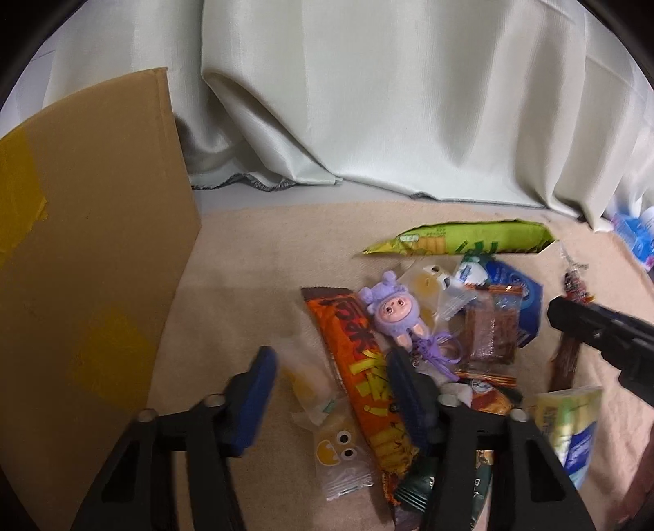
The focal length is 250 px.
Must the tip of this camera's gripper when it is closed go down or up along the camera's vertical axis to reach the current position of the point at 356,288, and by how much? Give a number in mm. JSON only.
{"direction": "up", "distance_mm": 33}

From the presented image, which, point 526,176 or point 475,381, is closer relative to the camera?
point 475,381

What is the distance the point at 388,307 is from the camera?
13.8cm

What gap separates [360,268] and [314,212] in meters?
0.081

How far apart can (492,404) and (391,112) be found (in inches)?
11.17

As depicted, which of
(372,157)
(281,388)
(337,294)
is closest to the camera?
(281,388)

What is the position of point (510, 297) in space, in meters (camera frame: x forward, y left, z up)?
(0.127, -0.110, -0.007)

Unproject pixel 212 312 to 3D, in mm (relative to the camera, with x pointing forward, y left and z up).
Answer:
(159, 82, -19)

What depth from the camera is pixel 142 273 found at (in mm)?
125

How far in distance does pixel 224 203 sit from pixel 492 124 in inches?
13.41

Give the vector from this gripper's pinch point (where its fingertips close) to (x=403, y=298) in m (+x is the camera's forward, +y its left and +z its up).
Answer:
(0.008, -0.041, 0.027)

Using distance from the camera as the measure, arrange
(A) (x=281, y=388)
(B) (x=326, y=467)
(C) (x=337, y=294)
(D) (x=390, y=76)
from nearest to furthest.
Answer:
(B) (x=326, y=467), (A) (x=281, y=388), (C) (x=337, y=294), (D) (x=390, y=76)

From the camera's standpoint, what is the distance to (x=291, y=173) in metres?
0.249

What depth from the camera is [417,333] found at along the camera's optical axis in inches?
5.29

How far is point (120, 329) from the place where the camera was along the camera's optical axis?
100 millimetres

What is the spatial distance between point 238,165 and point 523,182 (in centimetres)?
41.0

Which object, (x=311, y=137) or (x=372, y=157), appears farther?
(x=372, y=157)

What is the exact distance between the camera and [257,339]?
14.7 cm

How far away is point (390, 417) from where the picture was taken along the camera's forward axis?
100mm

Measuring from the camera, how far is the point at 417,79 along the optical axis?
0.195 meters

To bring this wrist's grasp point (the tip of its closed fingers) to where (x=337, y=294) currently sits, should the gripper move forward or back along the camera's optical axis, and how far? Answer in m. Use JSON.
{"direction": "forward", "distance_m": 0.021}

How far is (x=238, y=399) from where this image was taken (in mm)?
77

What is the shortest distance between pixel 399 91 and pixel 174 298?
0.977 feet

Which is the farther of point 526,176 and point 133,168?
point 526,176

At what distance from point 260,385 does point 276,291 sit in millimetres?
89

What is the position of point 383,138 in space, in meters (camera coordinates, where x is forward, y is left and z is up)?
(0.249, -0.060, 0.169)

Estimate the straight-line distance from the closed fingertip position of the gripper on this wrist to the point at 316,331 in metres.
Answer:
0.023
